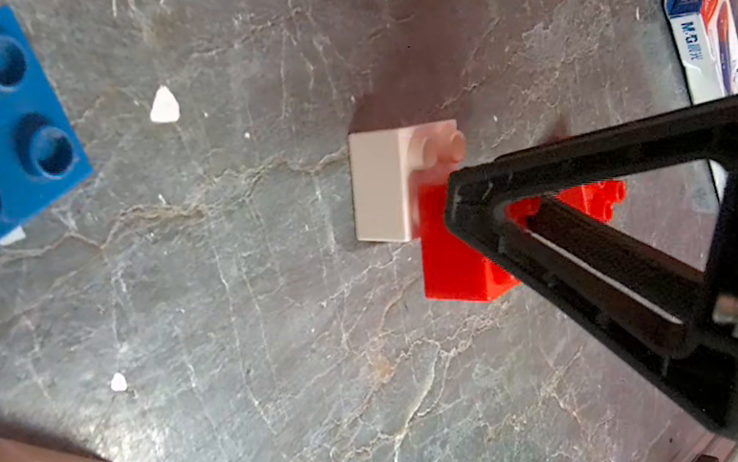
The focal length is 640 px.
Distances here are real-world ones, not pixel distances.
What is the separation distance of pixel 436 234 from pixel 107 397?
0.10 meters

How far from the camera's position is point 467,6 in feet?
0.87

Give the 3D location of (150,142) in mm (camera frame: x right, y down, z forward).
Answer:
(-53, -20, 149)

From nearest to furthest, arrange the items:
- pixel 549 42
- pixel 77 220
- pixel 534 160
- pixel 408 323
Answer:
pixel 77 220 → pixel 534 160 → pixel 408 323 → pixel 549 42

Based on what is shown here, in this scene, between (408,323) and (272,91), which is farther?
(408,323)

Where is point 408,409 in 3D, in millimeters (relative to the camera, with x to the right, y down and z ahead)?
(12, 61, 240)

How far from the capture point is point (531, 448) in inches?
12.74

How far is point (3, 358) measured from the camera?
11.9cm

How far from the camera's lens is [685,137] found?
152mm

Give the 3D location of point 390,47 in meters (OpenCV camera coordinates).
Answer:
(0.004, -0.056, 0.226)

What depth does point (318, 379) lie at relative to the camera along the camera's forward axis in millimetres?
201

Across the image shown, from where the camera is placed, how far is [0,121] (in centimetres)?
10.1

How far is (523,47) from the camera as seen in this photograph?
0.988 feet

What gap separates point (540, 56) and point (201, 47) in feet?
0.64

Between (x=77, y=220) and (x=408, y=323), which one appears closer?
(x=77, y=220)

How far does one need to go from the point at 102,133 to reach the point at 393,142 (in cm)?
9.2

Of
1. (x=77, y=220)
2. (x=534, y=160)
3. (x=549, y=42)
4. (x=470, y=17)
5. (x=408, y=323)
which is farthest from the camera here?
(x=549, y=42)

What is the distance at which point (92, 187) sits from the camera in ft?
0.45

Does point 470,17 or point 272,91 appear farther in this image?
point 470,17

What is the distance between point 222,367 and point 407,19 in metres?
0.13

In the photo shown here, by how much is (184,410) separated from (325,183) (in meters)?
0.08

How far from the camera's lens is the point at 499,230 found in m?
0.18

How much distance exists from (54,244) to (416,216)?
11.1 cm
